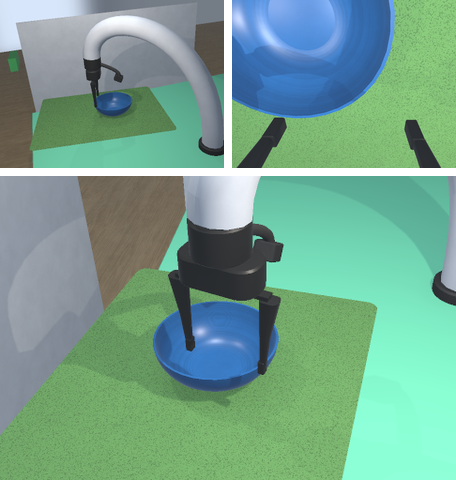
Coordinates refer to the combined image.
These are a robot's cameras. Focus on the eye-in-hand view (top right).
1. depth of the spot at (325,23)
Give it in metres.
Maybe 0.167 metres.
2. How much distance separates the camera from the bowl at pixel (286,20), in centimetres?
It's roughly 17.0 centimetres from the lens.
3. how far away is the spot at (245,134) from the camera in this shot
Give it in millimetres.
Roughly 274 millimetres from the viewpoint.
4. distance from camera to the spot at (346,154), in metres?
Depth: 0.281 metres.
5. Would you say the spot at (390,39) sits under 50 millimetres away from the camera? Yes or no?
No
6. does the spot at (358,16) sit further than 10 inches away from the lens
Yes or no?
No
